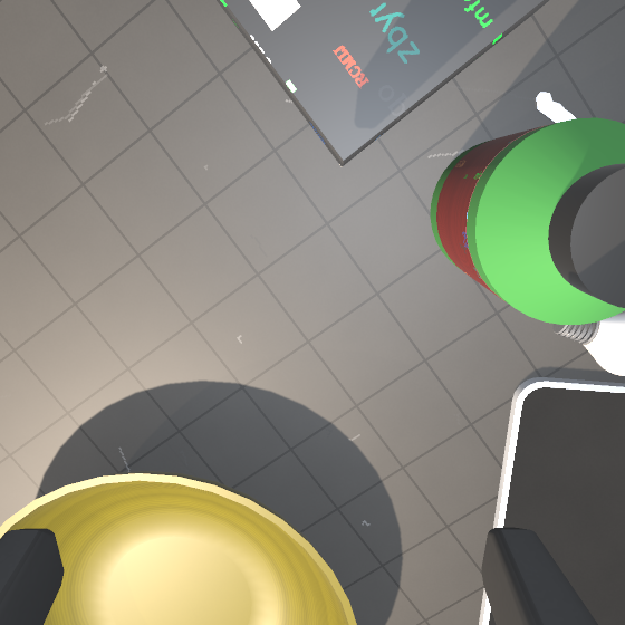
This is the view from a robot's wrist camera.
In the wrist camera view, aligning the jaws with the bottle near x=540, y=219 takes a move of 6 centimetres right and 3 centimetres up.
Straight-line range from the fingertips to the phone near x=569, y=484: 19 centimetres.
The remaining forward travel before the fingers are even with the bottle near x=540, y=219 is 7 centimetres.
